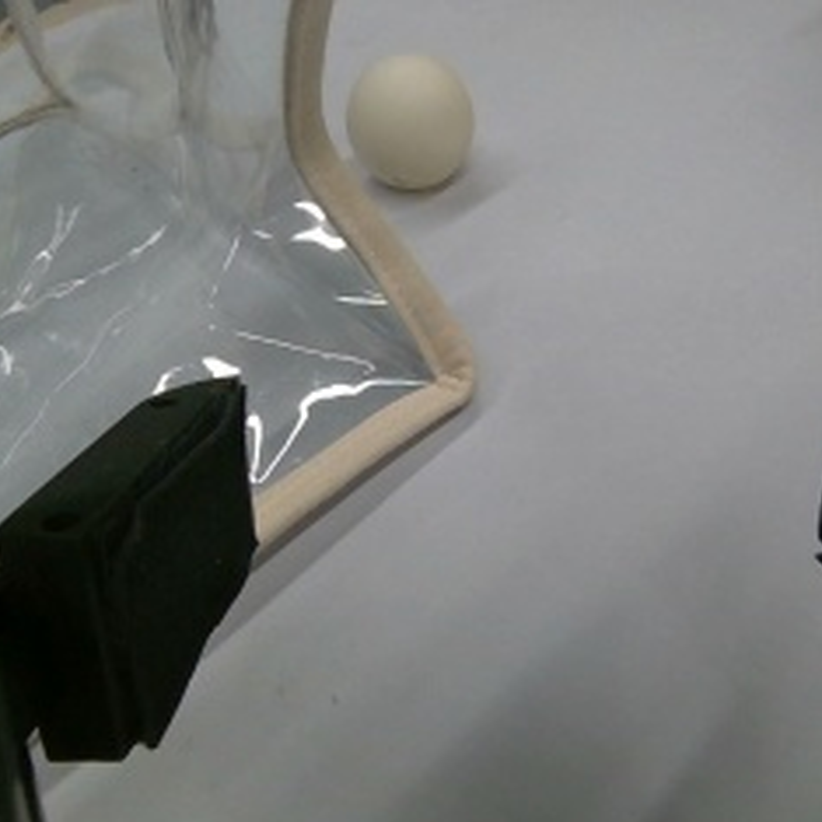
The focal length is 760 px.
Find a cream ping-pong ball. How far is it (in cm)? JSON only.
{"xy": [411, 117], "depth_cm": 22.4}
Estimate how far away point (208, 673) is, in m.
0.14
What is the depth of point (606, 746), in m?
0.13
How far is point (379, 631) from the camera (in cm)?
14.7
